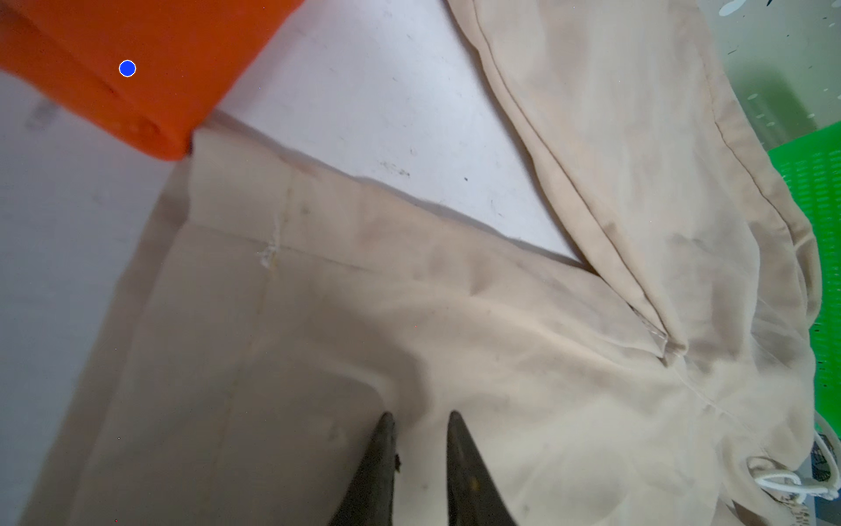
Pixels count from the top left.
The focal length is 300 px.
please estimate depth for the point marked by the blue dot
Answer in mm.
It's 52 mm away.
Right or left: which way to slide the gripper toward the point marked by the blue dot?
Pretty sure it's left.
